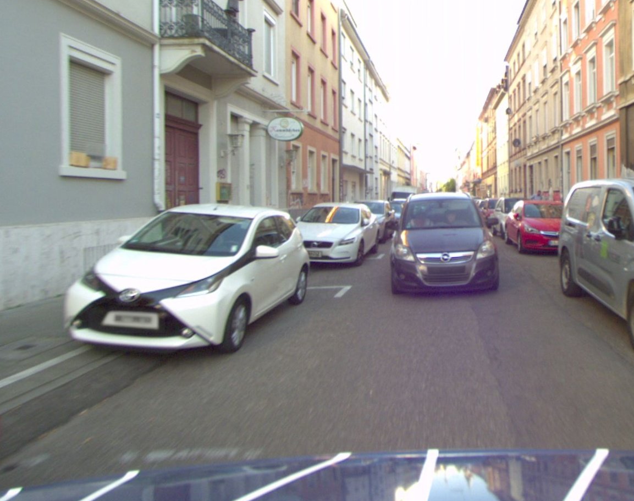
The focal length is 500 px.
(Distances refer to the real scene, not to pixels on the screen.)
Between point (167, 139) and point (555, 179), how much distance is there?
21503 millimetres

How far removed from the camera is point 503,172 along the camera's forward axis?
49.8 m

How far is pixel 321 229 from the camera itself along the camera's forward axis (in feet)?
39.7

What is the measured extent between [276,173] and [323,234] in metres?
6.39

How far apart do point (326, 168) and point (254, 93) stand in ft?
31.1

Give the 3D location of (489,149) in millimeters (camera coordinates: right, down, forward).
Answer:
(23549, -13543, 63849)

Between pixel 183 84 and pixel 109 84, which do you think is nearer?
pixel 109 84

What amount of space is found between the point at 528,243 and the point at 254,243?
27.5ft

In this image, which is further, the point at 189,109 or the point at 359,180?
the point at 359,180

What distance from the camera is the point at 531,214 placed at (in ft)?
43.4

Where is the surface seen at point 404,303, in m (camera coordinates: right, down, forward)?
(1.43, 0.84, 7.89)

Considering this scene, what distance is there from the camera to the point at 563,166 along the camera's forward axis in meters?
23.5

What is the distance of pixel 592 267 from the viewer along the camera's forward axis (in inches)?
223

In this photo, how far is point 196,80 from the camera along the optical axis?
12157 millimetres

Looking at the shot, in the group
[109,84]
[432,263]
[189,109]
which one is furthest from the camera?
[189,109]

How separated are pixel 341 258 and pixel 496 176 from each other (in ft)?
168

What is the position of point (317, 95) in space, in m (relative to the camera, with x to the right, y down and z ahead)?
(0.17, -6.83, 22.20)

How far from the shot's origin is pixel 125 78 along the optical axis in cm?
964

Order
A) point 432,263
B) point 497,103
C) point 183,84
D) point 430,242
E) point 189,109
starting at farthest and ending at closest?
1. point 497,103
2. point 189,109
3. point 183,84
4. point 430,242
5. point 432,263

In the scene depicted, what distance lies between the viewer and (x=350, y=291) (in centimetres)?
939

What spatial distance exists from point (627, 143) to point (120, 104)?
47.7 ft

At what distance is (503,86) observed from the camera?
48869 millimetres

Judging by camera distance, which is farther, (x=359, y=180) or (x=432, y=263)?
(x=359, y=180)
